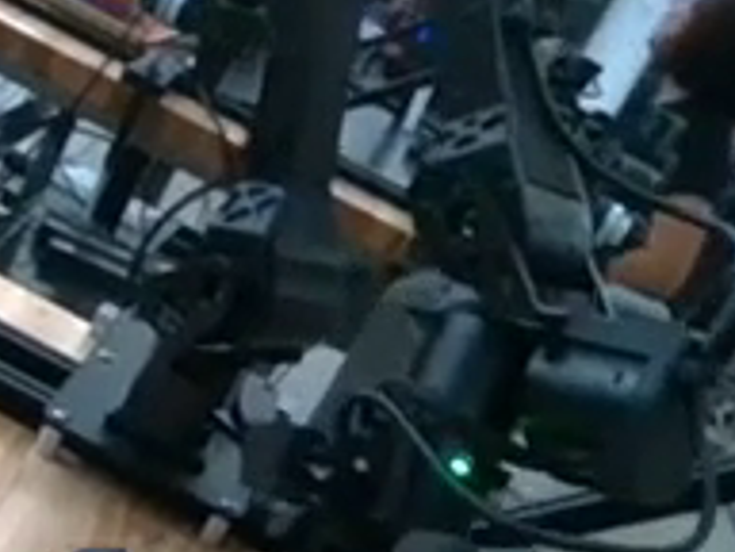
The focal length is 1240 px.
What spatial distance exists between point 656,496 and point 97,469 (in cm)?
32.3

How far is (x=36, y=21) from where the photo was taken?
1.859 m

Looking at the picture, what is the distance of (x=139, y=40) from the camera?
1.933 m

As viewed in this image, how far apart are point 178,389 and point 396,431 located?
0.204 metres

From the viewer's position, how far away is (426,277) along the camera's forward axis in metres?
0.589

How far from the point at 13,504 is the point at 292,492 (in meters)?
0.166

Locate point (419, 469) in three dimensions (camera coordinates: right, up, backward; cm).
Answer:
(2.0, -8.2, -52.4)

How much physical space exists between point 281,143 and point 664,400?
25.3 cm

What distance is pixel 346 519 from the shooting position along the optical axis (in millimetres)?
544

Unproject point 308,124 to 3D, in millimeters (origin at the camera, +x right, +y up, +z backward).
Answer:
(-34, 80, -673)

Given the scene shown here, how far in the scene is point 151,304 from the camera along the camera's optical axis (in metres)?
0.695

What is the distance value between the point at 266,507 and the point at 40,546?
6.20 inches

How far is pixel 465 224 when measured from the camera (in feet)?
1.898

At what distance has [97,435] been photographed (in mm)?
697

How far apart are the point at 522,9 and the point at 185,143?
1212mm

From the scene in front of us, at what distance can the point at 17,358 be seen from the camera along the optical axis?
0.756 meters

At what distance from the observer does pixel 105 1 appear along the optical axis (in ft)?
6.619

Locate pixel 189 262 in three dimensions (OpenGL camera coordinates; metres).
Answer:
(-0.099, 0.007, -0.679)
